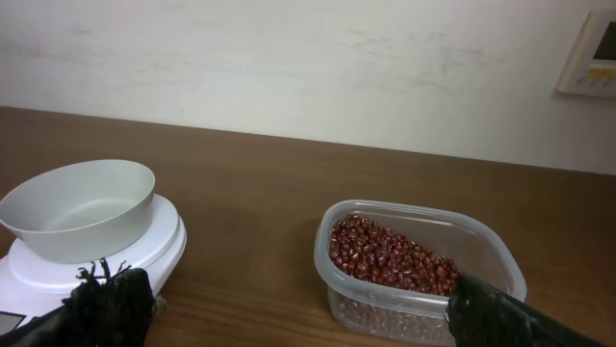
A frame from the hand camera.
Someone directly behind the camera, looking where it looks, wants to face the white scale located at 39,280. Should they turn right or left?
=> left
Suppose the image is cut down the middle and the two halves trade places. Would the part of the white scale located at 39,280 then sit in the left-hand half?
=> no
